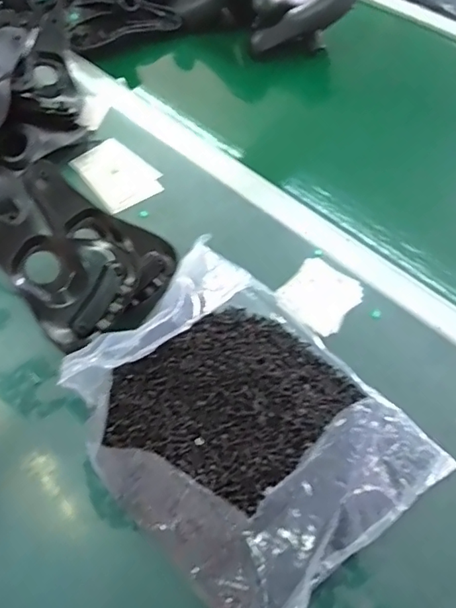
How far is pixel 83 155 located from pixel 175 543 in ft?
1.445

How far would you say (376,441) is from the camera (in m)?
0.426

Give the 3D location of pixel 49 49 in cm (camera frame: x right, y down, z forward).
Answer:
(-24.0, -34.4, 62.5)

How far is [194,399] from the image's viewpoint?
0.445 meters

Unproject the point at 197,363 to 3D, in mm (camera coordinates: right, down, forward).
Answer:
(-29, 50, 458)

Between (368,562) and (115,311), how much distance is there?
0.284m

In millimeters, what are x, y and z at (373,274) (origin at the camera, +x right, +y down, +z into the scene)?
(152, -35, 549)

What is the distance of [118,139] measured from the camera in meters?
0.626

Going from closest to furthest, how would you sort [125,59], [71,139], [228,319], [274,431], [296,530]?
1. [296,530]
2. [274,431]
3. [228,319]
4. [71,139]
5. [125,59]

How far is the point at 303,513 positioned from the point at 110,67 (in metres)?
0.687

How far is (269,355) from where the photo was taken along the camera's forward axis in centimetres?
47.1

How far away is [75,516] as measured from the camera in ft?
1.347

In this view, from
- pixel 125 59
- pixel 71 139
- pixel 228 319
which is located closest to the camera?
pixel 228 319

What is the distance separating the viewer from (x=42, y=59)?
2.053 ft

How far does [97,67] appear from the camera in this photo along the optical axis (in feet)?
2.353

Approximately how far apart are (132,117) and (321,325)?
1.303ft

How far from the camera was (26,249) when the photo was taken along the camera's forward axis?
470 mm

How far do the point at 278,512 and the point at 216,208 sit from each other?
1.069 feet

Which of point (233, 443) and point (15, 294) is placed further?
point (15, 294)

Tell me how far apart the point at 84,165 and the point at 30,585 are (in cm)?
43.0

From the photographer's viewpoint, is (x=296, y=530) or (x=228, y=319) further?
(x=228, y=319)

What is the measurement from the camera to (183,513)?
1.298ft

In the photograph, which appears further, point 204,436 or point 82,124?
point 82,124
